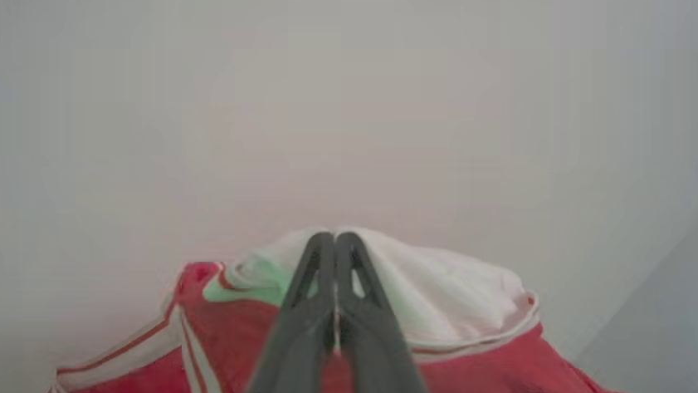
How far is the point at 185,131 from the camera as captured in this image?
0.26 m

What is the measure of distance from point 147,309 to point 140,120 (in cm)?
13.8

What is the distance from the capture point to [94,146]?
0.24 metres

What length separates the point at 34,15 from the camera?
0.20 m

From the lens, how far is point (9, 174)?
8.83 inches

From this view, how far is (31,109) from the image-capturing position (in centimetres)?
21.7

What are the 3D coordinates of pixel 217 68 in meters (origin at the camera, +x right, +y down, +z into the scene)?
(-0.082, -0.080, 0.249)

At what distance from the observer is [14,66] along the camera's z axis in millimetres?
206

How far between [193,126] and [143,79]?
4.0 centimetres

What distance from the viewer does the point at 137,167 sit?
0.25 m

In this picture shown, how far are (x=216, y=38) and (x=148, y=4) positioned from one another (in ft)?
0.13

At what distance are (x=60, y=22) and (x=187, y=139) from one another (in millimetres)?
92

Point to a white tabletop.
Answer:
(308, 56)

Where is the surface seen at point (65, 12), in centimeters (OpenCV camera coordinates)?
(-15.2, -9.8, 20.7)

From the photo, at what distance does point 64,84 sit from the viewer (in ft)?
0.72
